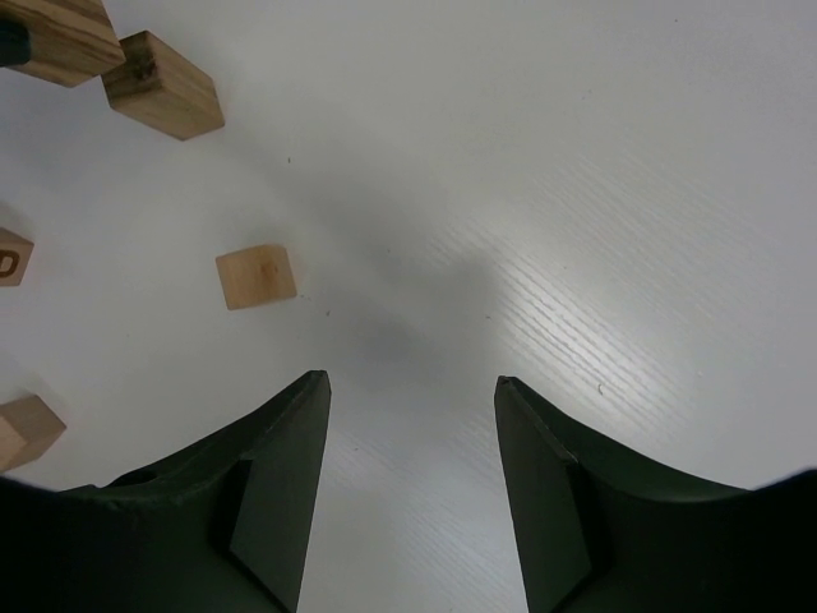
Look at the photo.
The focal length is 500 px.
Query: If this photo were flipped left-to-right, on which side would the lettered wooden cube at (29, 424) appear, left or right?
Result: right
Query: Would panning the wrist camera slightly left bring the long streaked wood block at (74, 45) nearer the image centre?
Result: yes
